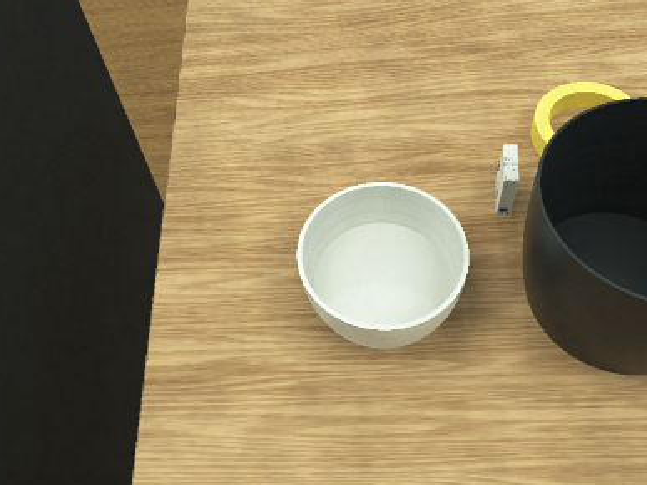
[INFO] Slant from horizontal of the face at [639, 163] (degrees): 85
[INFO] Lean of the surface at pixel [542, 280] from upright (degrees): 4
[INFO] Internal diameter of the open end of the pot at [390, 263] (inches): 5
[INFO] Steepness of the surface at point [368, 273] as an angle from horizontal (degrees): 0
